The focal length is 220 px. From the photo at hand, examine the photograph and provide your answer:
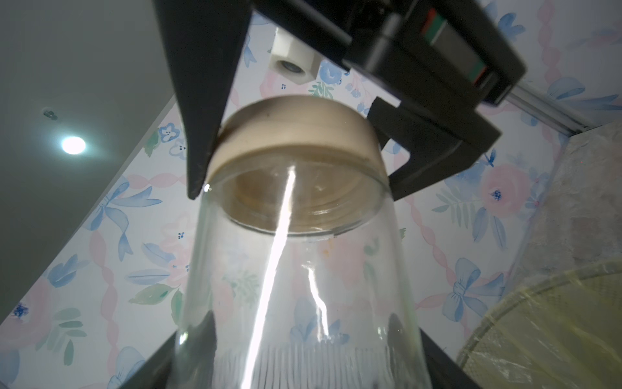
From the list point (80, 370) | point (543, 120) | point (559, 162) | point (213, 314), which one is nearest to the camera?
point (213, 314)

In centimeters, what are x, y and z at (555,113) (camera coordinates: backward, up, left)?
(-57.4, 21.1, -65.8)

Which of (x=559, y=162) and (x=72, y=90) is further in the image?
(x=72, y=90)

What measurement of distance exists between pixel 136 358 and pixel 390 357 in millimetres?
638

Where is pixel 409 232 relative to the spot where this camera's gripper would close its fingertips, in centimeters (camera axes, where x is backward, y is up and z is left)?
(-45.2, -2.9, -25.9)

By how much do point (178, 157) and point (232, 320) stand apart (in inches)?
23.23

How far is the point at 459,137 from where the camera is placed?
78 millimetres

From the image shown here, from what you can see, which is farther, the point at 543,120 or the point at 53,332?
the point at 543,120

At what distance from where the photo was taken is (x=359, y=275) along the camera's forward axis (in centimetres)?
7.0

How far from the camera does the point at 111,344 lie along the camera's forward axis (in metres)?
0.479

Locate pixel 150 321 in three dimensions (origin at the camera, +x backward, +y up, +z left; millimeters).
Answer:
(-492, -261, 354)

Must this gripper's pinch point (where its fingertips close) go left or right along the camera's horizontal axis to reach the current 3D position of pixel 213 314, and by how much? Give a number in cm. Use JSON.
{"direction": "left", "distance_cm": 2.7}

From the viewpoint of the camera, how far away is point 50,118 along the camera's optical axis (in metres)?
1.163

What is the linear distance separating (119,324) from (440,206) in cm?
80.6

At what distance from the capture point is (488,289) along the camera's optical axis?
1.733ft

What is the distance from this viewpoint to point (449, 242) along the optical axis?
547 millimetres

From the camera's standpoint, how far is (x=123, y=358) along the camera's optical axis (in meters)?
0.475

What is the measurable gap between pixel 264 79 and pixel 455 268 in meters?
0.671

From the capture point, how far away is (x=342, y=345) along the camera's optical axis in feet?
0.201

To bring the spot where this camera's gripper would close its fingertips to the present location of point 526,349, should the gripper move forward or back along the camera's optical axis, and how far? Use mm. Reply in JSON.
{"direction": "forward", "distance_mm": 94}

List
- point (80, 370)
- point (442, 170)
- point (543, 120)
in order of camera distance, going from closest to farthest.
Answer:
1. point (442, 170)
2. point (80, 370)
3. point (543, 120)

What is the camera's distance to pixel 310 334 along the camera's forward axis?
0.061 m

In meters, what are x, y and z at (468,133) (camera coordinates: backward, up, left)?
(-0.077, 0.021, -0.057)

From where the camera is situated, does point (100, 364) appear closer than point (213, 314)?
No

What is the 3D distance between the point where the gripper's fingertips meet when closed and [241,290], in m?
0.045

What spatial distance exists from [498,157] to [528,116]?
0.480 ft

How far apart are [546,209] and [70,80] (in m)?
2.048
